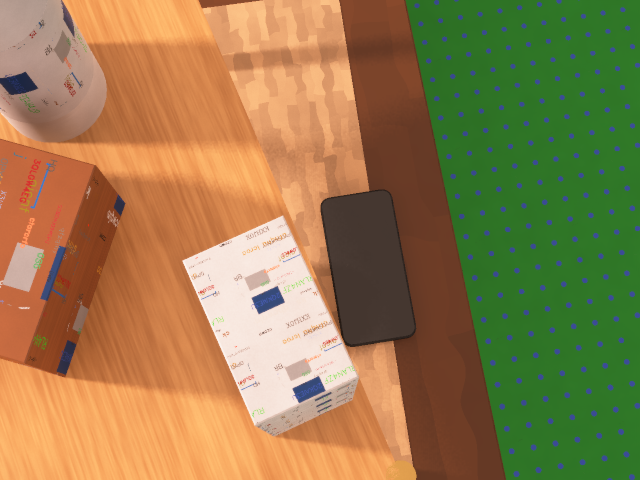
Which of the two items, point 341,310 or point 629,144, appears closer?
point 341,310

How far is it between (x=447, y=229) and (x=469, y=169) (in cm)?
75.8

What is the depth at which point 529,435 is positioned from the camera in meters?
1.642

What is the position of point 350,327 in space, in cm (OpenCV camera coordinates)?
(3.1, 8.8, 98.2)

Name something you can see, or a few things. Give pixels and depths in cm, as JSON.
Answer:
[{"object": "box", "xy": [273, 327], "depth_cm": 49.6}]

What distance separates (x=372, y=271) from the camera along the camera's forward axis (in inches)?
39.15

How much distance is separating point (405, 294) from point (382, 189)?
0.113 meters

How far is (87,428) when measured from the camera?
65.0cm

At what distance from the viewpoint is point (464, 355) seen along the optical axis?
98.3 centimetres

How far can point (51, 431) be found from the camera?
650 millimetres

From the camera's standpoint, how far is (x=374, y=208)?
3.312 ft

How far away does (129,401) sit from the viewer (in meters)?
0.654

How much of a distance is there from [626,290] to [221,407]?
120.4cm

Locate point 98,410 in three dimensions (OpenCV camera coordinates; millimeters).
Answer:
(-148, 114, 653)

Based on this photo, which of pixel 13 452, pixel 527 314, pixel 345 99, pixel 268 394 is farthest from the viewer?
pixel 527 314

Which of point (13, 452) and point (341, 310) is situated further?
point (341, 310)

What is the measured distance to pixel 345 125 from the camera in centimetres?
103.9

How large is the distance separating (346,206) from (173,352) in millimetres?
388
